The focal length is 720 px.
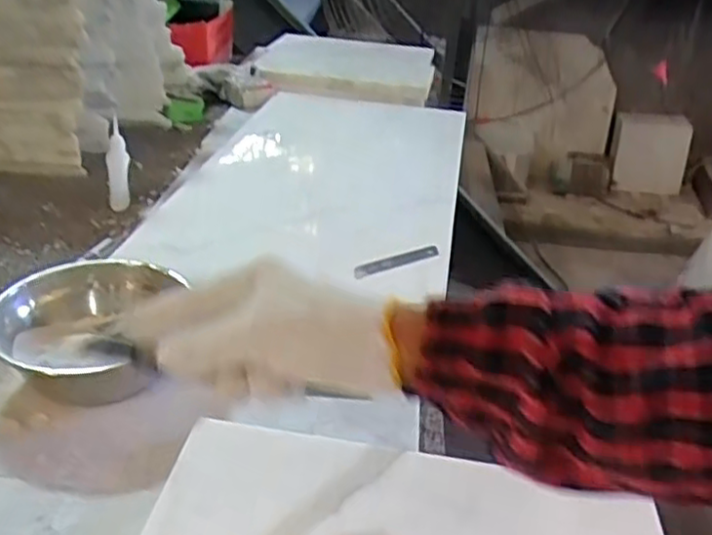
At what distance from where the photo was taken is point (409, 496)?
446mm

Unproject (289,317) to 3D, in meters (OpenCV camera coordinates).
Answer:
(-0.034, 0.025, 0.363)

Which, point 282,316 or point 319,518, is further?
point 319,518

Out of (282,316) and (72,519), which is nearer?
(282,316)

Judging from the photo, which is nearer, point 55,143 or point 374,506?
point 374,506

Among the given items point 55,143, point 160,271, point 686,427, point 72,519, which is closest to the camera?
point 686,427

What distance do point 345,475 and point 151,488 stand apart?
12.3cm

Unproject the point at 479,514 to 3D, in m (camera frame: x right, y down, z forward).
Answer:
(0.075, 0.150, 0.435)

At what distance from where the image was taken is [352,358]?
36.1 centimetres

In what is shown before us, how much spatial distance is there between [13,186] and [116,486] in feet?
1.818

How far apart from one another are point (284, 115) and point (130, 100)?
276 mm

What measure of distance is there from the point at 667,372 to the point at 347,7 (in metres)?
2.376

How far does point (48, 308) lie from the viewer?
1.801 feet

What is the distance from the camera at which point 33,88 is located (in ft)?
2.824

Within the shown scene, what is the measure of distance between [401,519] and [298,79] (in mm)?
943

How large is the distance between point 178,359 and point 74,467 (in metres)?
0.140

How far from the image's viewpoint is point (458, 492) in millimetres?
447

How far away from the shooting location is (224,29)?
150.3cm

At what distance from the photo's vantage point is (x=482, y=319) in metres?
0.353

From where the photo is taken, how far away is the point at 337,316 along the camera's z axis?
35.8 cm

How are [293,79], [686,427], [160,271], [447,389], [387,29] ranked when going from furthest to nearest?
[387,29]
[293,79]
[160,271]
[447,389]
[686,427]

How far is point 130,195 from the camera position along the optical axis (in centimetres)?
84.0

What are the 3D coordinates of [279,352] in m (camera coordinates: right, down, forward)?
(-0.040, 0.044, 0.372)
